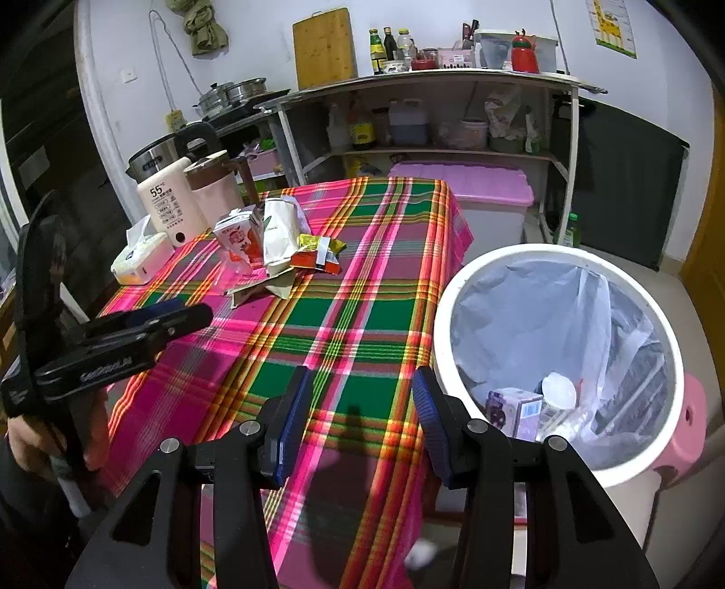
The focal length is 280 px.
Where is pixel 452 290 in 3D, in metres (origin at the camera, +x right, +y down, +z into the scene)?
(0.078, -0.013, 0.225)

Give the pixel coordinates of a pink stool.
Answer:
(693, 408)

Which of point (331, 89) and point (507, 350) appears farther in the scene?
point (331, 89)

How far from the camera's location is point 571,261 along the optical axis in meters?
0.233

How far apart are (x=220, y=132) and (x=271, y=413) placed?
4.068ft

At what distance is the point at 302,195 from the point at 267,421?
1.505ft

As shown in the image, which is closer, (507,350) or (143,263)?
(507,350)

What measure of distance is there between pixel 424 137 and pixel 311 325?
106.7 centimetres

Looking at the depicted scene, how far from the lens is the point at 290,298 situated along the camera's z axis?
0.271 m

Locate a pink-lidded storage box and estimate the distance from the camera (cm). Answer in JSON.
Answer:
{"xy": [467, 190], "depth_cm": 78.1}

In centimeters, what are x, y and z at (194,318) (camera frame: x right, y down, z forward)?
(-11.4, 0.9, 16.9)

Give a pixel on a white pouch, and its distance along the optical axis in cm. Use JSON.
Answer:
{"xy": [279, 236], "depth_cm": 28.4}

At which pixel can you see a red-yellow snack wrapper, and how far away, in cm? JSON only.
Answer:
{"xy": [320, 254], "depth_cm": 28.1}

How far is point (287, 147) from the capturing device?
36.36 inches

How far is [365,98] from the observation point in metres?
0.971

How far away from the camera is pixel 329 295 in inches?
10.37

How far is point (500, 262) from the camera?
9.80 inches

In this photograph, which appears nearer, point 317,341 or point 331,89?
point 317,341

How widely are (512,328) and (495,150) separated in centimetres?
94.4

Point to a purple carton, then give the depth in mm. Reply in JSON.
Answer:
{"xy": [514, 410], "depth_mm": 218}

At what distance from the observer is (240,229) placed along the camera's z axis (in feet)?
0.934

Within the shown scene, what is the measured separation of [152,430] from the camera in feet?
0.592

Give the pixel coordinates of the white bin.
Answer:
[671,345]
